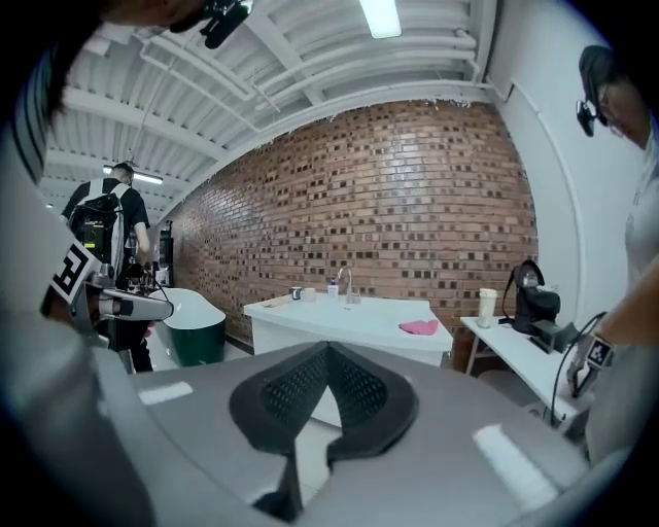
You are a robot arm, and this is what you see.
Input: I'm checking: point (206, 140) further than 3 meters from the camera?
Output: no
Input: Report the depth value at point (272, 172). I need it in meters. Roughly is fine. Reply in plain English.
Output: Point (272, 172) sits 1.4 meters from the camera.
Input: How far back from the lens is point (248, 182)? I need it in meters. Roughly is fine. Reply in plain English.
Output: Point (248, 182) lies at roughly 1.5 meters from the camera.
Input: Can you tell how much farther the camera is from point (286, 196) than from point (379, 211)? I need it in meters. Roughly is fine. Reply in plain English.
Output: Along the viewing axis, point (286, 196) lies beyond point (379, 211) by 0.3 meters.
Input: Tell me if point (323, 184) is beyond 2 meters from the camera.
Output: no
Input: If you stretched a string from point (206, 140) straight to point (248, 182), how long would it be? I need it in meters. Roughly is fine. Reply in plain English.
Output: Taking depth into account, point (206, 140) and point (248, 182) are 1.2 meters apart.
